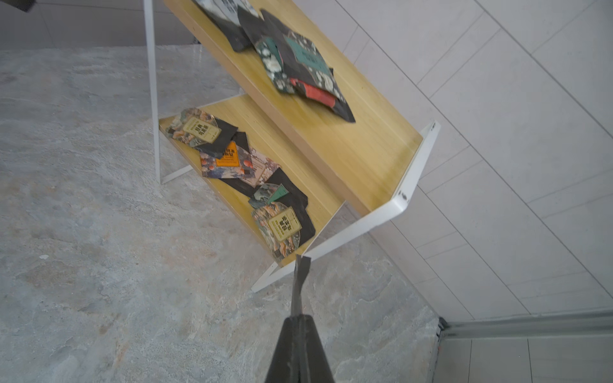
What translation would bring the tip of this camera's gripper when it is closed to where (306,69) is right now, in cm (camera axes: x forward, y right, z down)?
(10.5, 0.8, -16.7)

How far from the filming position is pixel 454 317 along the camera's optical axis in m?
0.624

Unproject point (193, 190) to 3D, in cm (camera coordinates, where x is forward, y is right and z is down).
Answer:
(48.3, -23.3, -2.7)

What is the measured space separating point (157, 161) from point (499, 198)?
2.232 ft

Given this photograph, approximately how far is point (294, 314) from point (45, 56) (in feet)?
2.480

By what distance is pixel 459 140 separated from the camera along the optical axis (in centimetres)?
44.4

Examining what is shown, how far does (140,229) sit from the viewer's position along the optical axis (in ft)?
1.313

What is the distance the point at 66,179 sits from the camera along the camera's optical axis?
386mm

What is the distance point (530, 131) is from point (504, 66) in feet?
0.376

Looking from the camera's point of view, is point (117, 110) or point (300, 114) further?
point (117, 110)

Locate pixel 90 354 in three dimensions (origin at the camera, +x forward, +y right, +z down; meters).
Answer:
(0.301, -0.291, 0.198)

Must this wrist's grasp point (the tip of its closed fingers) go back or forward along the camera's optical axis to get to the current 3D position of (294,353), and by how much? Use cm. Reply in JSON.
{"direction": "back", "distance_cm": 2.5}

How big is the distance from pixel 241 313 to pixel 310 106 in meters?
0.366

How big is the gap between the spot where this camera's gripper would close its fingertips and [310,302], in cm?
41.5

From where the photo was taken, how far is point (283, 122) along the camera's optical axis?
0.618 ft

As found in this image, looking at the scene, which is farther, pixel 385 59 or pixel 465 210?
pixel 465 210

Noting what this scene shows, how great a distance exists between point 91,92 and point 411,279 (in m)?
0.949

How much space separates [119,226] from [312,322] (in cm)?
44.4

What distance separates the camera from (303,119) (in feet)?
0.647

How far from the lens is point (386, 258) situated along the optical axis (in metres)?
0.647

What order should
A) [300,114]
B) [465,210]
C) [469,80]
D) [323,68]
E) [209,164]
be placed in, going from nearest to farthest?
1. [300,114]
2. [323,68]
3. [209,164]
4. [469,80]
5. [465,210]

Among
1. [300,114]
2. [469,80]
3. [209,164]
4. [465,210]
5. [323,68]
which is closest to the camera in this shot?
[300,114]

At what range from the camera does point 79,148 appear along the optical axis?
42.0 cm

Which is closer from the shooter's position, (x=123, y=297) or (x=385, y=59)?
(x=123, y=297)

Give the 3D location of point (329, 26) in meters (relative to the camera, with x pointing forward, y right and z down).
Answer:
(0.502, 0.075, -0.386)

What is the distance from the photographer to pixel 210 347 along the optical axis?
36.5cm

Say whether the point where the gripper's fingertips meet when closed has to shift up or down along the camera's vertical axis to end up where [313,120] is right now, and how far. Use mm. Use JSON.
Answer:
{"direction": "up", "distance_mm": 123}
